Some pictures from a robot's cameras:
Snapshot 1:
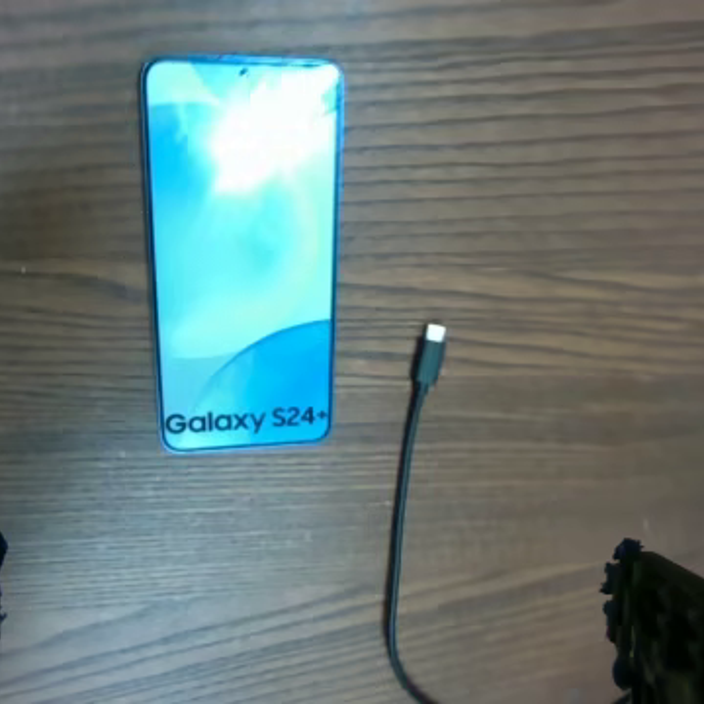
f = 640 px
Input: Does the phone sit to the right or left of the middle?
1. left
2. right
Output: 1.
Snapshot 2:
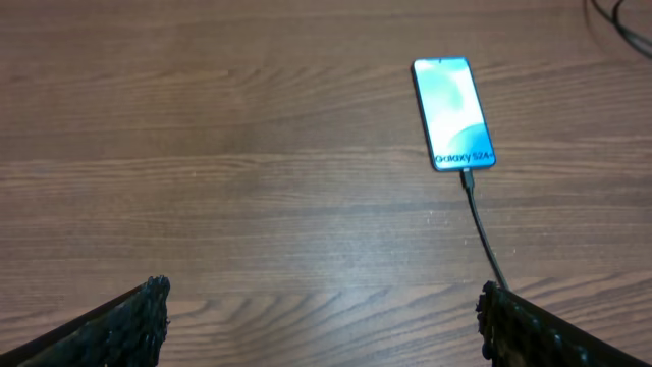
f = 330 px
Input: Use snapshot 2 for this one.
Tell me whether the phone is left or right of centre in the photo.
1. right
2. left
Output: 1.
